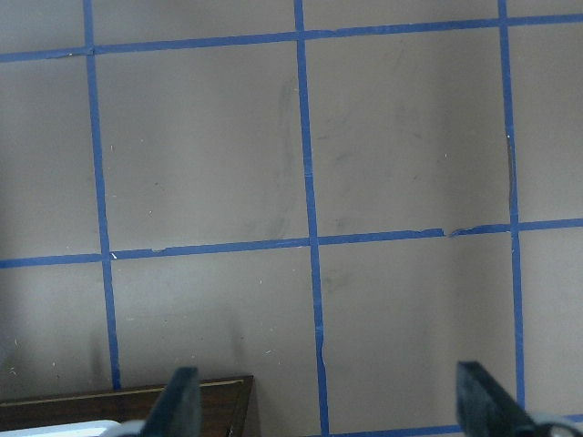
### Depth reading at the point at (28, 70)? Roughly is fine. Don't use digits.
forty-eight centimetres

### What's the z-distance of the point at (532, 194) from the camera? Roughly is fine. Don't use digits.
fifty centimetres

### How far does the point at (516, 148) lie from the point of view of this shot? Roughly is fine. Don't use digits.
fifty centimetres

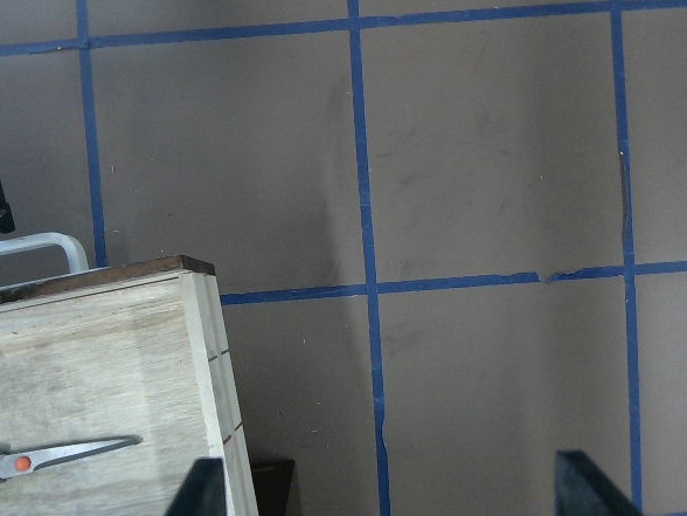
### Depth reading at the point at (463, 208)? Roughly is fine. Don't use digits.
forty-nine centimetres

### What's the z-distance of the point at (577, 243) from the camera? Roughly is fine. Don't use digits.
forty-nine centimetres

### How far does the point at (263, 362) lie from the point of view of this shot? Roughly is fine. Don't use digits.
forty-nine centimetres

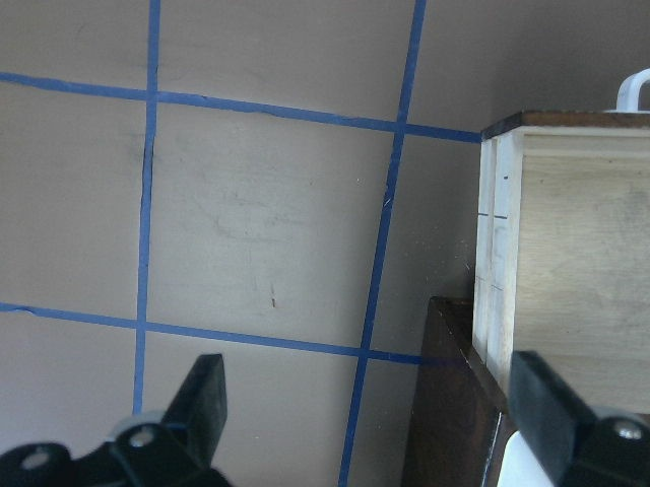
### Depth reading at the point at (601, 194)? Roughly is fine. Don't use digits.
thirty-six centimetres

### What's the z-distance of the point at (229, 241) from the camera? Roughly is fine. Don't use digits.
forty-eight centimetres

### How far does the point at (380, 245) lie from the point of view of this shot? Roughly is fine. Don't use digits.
forty-eight centimetres

